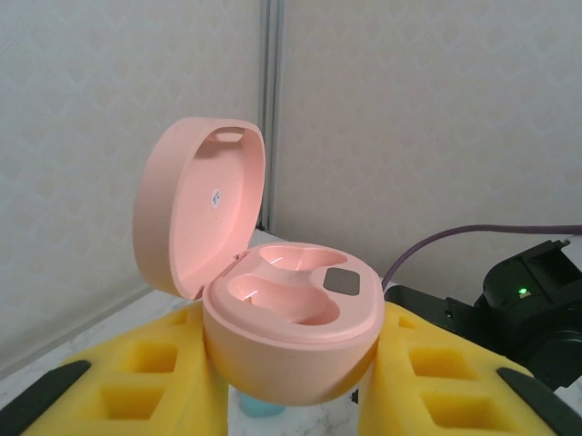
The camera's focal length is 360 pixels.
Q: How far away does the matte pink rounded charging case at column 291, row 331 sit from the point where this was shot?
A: 6.1 cm
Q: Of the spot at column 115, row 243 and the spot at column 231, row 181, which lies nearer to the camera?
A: The spot at column 231, row 181
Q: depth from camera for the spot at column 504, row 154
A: 59.0 cm
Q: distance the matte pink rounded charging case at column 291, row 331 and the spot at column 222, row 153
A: 5.3 cm
